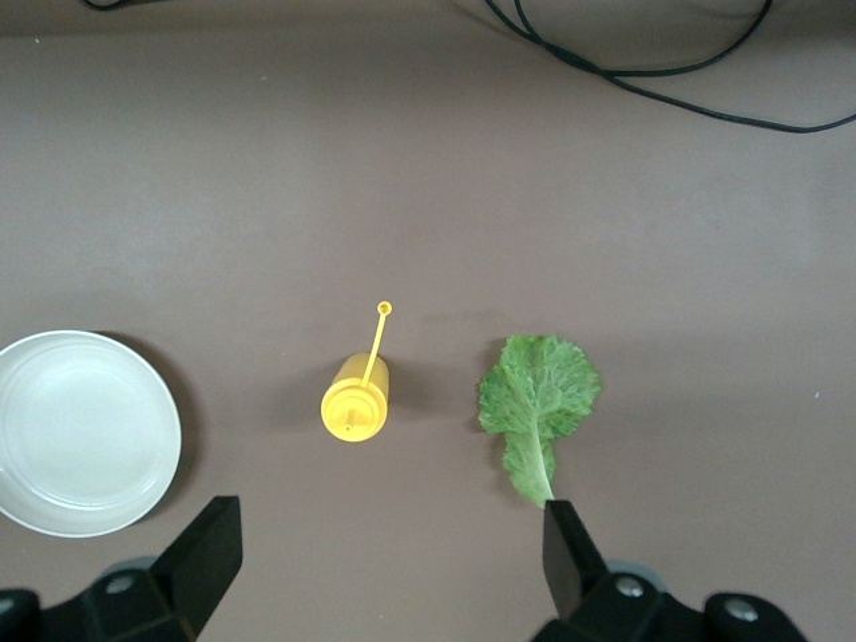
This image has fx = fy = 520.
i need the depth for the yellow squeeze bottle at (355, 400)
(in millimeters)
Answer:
362mm
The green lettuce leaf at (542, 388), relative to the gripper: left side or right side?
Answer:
Right
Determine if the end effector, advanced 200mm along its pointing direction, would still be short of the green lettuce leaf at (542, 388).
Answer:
Yes
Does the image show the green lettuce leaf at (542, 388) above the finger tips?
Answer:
Yes
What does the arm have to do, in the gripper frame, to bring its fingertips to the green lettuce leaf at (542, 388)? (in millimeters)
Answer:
Right by 122mm, then down by 43mm, then forward by 338mm
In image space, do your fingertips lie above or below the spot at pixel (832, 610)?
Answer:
Above
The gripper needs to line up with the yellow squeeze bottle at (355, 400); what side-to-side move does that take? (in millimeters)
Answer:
Left by 41mm
